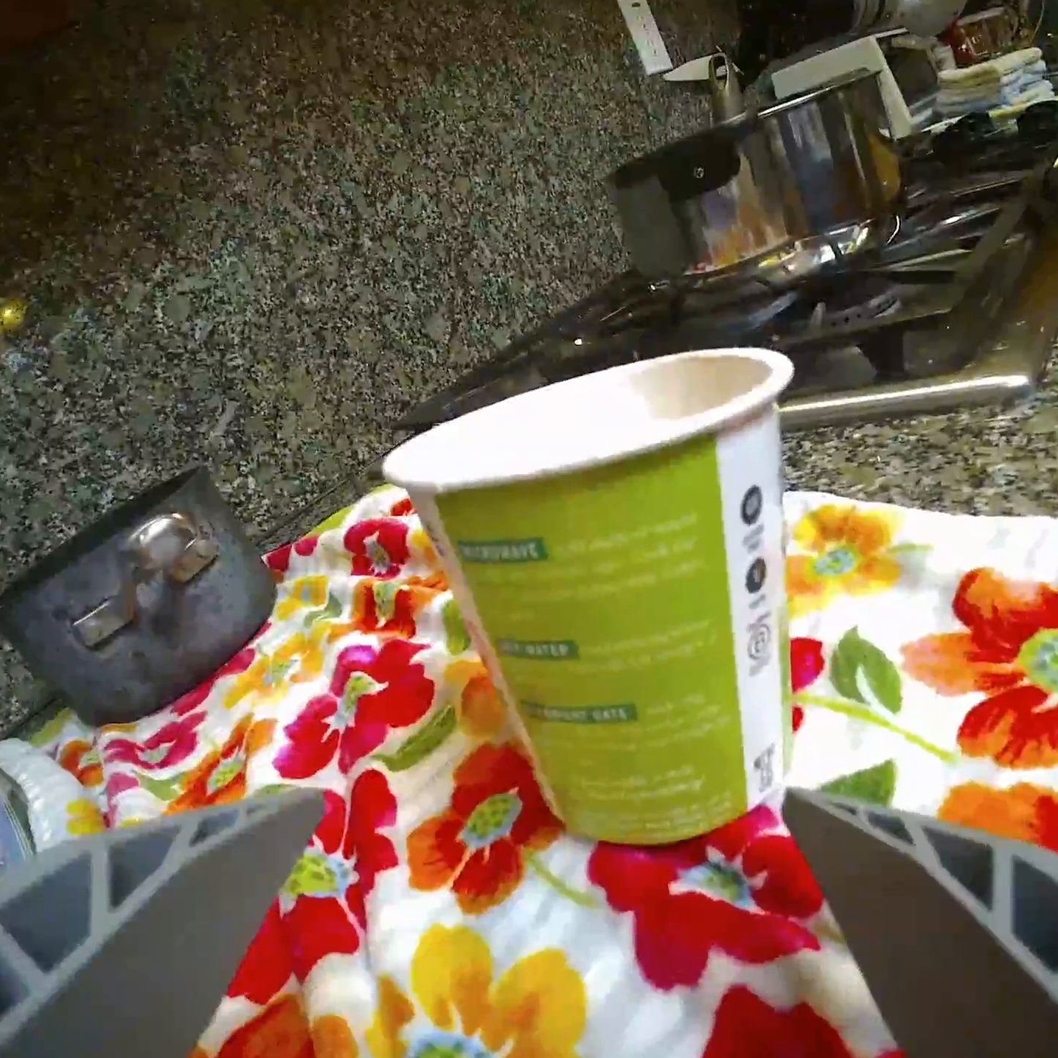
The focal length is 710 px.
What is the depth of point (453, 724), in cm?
25.1
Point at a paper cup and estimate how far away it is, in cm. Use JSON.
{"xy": [600, 514], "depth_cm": 11.9}
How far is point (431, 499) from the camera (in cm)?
12.9
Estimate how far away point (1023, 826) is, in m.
0.13
